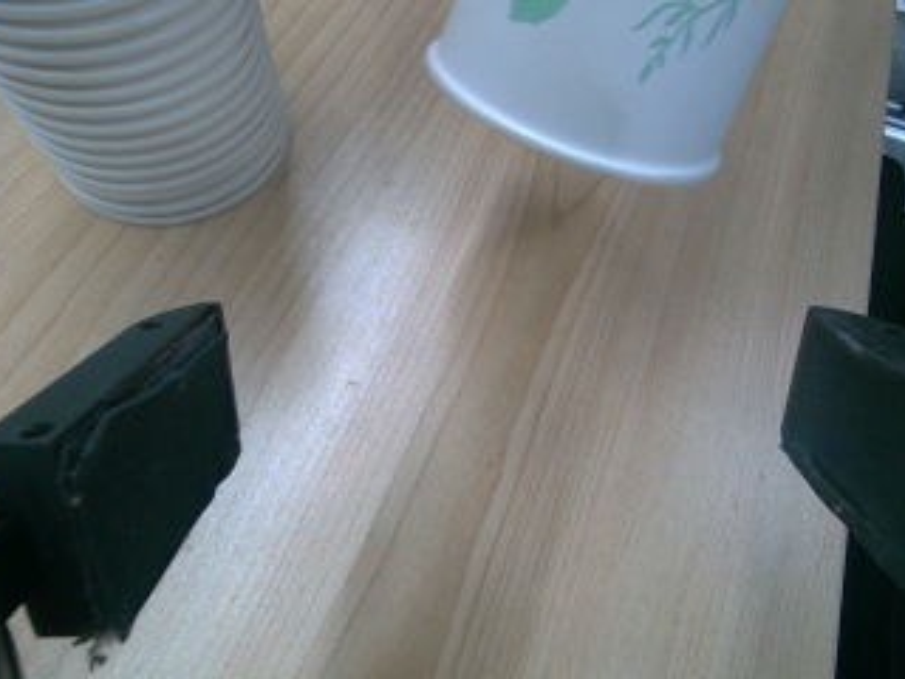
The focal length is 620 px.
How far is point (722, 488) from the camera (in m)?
0.161
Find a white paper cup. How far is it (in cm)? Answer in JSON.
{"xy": [606, 77], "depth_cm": 11.6}
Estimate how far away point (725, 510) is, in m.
0.158
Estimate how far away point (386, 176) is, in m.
0.200
